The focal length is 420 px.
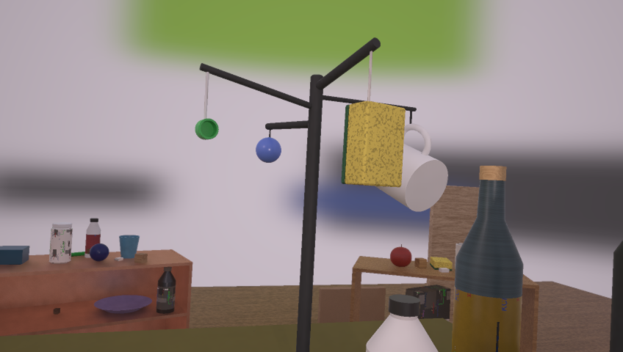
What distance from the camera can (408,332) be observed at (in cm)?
38.9

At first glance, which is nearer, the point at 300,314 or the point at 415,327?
the point at 415,327

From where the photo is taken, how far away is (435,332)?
78.6 cm

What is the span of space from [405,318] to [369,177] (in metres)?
0.150

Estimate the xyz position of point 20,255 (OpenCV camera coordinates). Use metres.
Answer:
(-1.014, 0.277, 1.455)

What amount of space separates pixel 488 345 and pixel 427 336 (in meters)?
0.122

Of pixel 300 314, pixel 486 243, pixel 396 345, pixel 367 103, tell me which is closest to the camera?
pixel 396 345

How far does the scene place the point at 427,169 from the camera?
59.5cm

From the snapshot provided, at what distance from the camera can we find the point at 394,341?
38.6cm

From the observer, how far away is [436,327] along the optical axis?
81.6 cm

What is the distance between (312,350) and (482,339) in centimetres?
29.1

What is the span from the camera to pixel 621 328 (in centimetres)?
26.3

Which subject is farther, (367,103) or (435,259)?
(435,259)

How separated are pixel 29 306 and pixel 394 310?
68.22 inches

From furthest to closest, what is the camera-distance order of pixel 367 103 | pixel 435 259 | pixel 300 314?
pixel 435 259 > pixel 300 314 > pixel 367 103

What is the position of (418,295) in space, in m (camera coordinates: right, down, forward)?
(0.360, 0.402, 1.408)

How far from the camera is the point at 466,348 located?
1.597 feet

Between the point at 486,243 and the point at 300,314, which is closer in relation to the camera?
the point at 486,243

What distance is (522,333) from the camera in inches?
55.57

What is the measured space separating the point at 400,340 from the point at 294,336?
385 millimetres

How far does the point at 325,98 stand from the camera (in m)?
0.552

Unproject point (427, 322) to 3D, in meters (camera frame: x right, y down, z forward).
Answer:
(0.235, 0.296, 0.845)

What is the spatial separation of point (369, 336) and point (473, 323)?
11.80 inches
